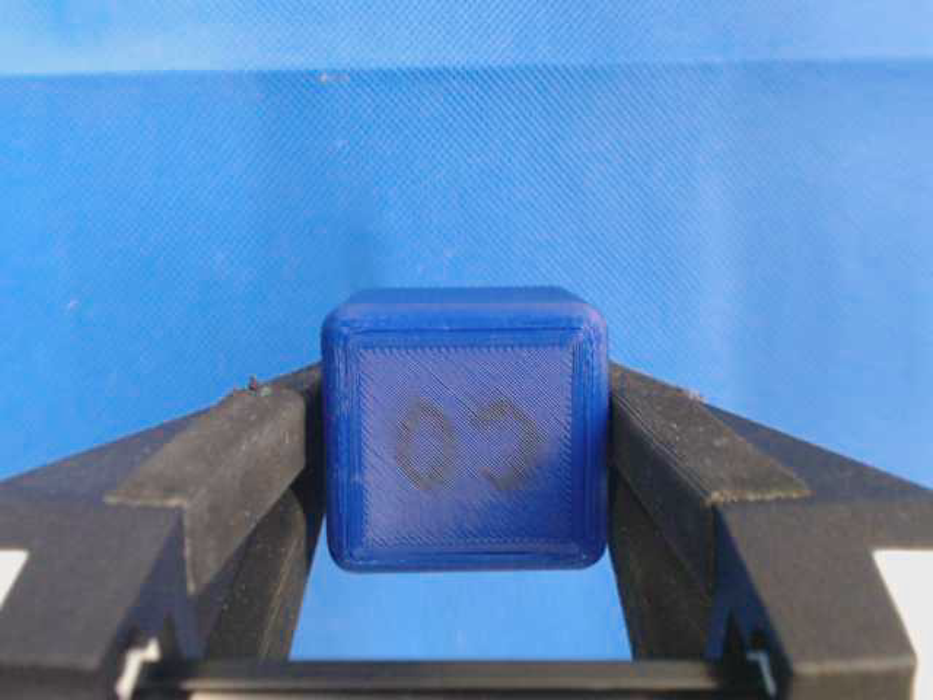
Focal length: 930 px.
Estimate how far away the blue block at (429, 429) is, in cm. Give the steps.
Real size: about 3.8 cm
Endpoints: (323, 431), (605, 427)
Size in the image = sqrt((605 - 323)^2 + (431 - 427)^2) = 282 px
Distance = focal length * real size / size in the image = 930 * 3.8 / 282 = 12.5 cm
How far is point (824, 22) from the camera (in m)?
0.21
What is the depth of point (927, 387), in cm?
22.8
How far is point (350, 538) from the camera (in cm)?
12.5
